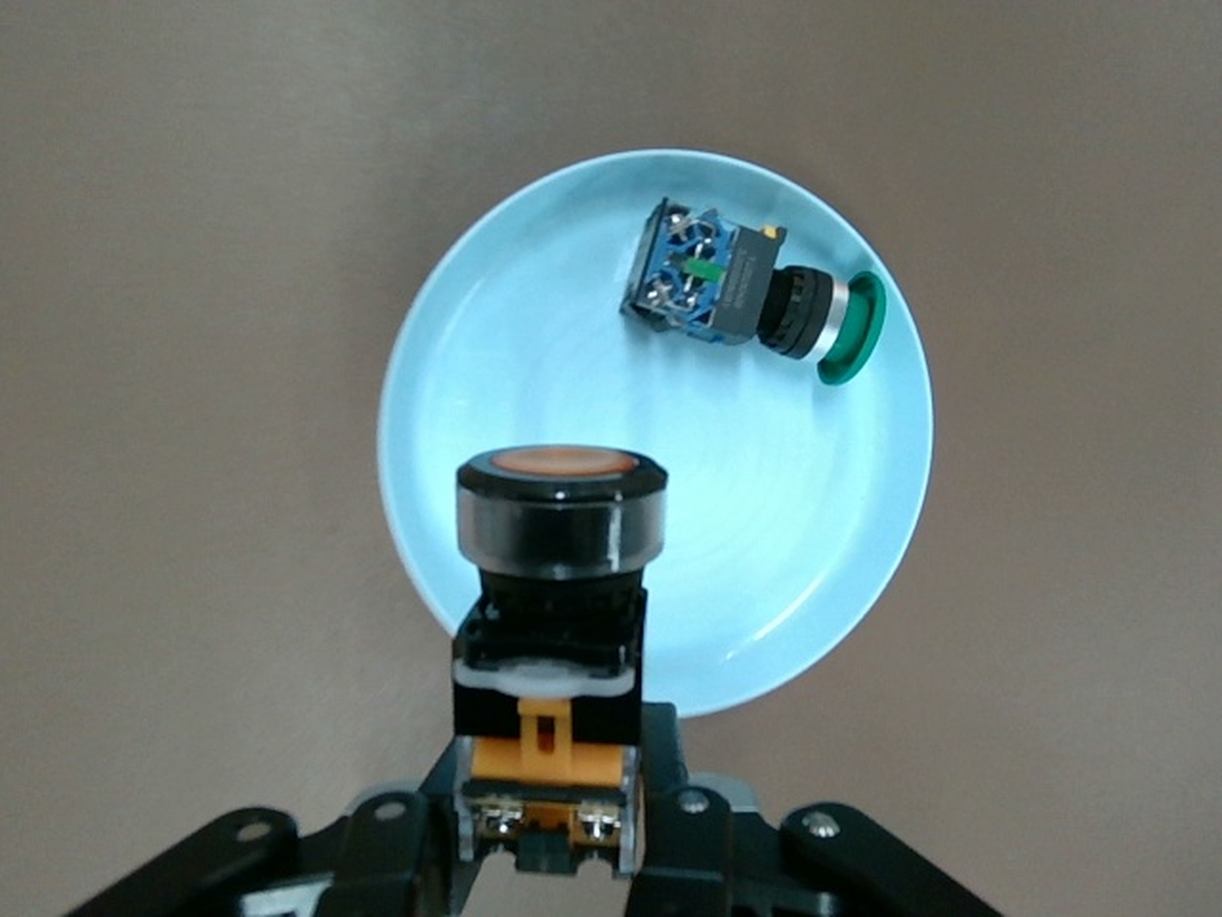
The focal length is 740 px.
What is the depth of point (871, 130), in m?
0.25
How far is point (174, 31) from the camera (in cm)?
21.1
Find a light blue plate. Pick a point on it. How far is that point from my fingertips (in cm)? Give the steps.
Where the fingertips would meet: pixel (570, 746), depth ≈ 16.4 cm
Light blue plate: pixel (799, 476), depth ≈ 26.3 cm
Forward = object depth − fingertip depth = 26.3 − 16.4 = 9.9 cm
Right of the fingertips ≈ 7.5 cm
Down from the fingertips ≈ -5.9 cm
Straight-line distance = √(forward² + right² + down²) = √(9.9² + 7.5² + (-5.9)²) = 13.8 cm
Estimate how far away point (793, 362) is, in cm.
25.6
